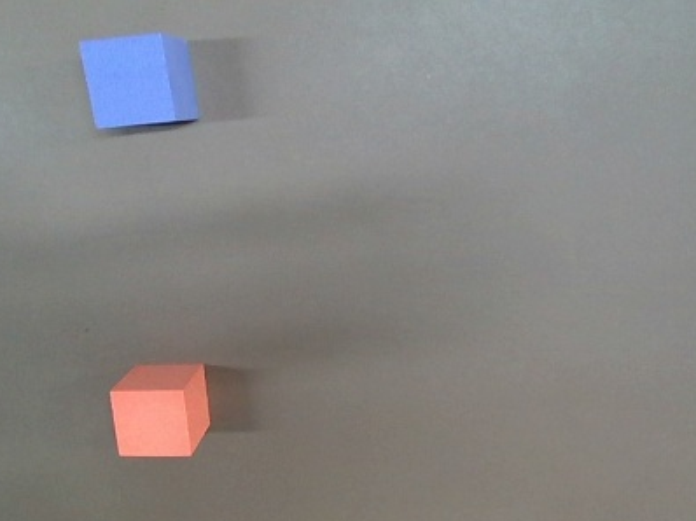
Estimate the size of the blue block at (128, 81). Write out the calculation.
True size ≈ 7.8 cm
Opposite edges: (87, 85), (193, 75)
Size in the image = √((193 − 87)² + (85 − 75)²) = 106 px
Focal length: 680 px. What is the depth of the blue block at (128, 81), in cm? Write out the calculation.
Distance = focal length × true size / size in the image = 680 × 7.8 / 106 = 50.0 cm
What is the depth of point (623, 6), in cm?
50.3
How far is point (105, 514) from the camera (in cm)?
64.9
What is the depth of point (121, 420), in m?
0.554
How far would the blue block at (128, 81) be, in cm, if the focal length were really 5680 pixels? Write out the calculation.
Distance = focal length × true size / size in the image = 5680 × 7.8 / 106 = 418.0 cm
